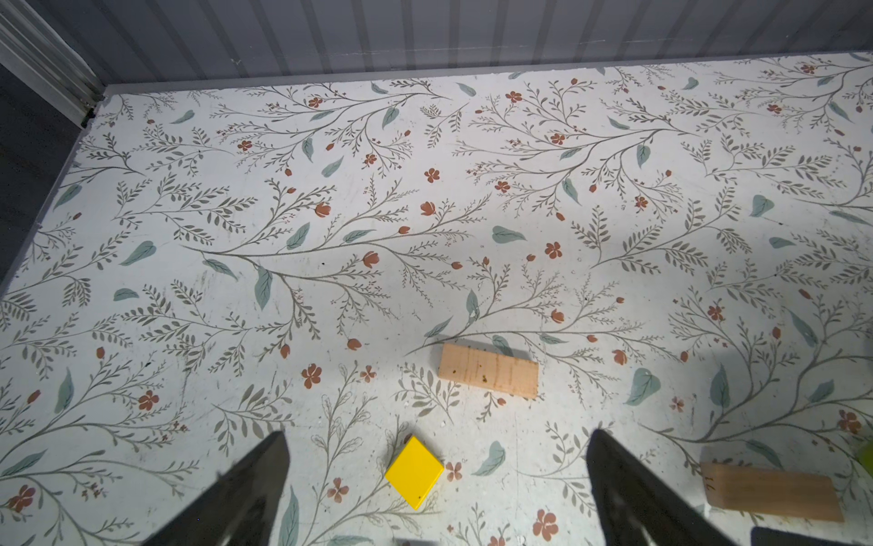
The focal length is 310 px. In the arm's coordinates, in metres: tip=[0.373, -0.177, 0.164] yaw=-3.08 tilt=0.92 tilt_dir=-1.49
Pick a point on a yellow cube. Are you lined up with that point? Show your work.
Yellow cube: at (413, 474)
Going straight down, the gripper lands at: (438, 441)
Offset right in the image ≈ -0.017 m
Offset up in the image ≈ -0.018 m
Image right, in the arm's axes = (cos(yaw), sin(yaw)) = (cos(-3.08), sin(-3.08)) = (-0.998, -0.062)
Image up, in the arm's axes = (-sin(yaw), cos(yaw)) = (0.062, -0.998)
Move = offset right × image right + offset up × image up = -0.017 × (-0.998, -0.062) + (-0.018) × (0.062, -0.998) = (0.016, 0.019) m
Target = tip + move = (0.373, -0.177) + (0.016, 0.019) = (0.389, -0.158) m
Length of the move = √(0.016² + 0.019²) = 0.025 m
Lined up (within 0.02 m)? 0.025 ≥ 0.02, so no
